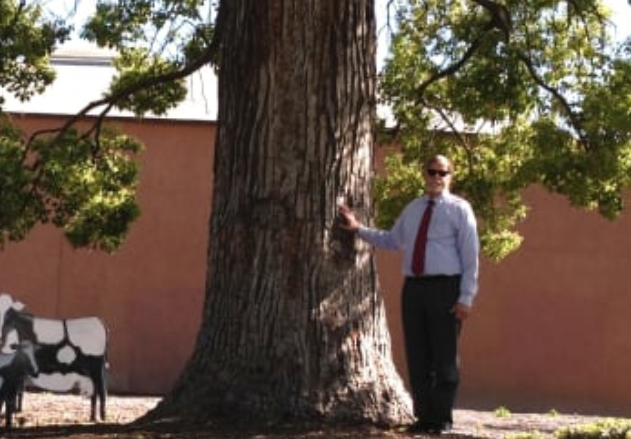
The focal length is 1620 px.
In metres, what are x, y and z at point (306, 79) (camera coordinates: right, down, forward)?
(-0.06, -0.87, 10.02)

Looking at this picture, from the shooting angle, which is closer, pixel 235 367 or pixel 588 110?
pixel 235 367

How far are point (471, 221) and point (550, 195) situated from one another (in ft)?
40.8

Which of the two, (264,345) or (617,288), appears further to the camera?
(617,288)

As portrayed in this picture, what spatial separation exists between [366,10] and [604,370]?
1245 cm

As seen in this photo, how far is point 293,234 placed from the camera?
32.2 feet

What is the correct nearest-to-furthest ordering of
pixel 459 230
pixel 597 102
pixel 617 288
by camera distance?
pixel 459 230, pixel 597 102, pixel 617 288

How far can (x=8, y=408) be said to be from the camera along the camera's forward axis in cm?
1074

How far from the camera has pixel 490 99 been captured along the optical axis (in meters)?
15.2

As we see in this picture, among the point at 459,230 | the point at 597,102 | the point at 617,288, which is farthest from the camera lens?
the point at 617,288

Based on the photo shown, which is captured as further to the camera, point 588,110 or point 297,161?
point 588,110

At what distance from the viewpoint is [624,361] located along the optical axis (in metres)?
21.8

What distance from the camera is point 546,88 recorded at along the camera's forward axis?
15.4m

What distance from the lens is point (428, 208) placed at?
31.6 feet

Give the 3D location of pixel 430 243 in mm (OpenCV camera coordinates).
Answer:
(676, 138, 9587)

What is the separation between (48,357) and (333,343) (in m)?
2.84

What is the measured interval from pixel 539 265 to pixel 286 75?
40.5 feet

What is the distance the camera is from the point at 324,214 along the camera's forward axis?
9.89 metres

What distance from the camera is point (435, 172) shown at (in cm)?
960

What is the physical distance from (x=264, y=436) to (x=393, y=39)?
8.33m

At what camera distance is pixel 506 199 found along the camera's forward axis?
17182 millimetres

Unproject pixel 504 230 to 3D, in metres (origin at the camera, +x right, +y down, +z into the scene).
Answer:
(1.96, 0.11, 16.80)

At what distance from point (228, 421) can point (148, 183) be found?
12.7 m
